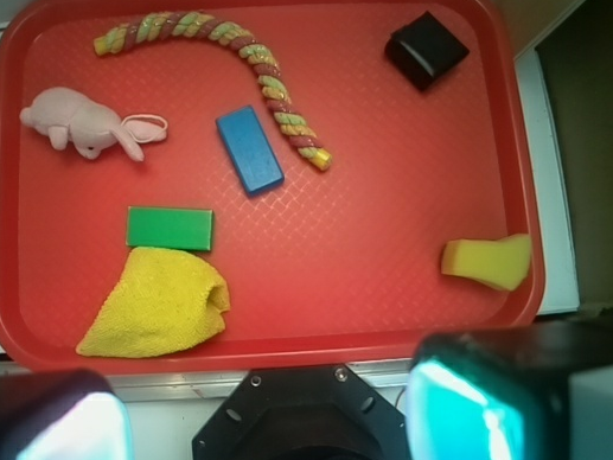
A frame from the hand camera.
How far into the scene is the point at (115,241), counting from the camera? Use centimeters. Estimated at 27.8 centimeters.
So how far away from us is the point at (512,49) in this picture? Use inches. Close to 12.7 inches.
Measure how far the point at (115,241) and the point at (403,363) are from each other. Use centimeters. It comes to 23.0 centimeters.
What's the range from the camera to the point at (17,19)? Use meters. Looks like 0.283 meters.
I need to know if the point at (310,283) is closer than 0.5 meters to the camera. yep
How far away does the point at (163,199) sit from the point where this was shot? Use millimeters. 285 millimeters from the camera.
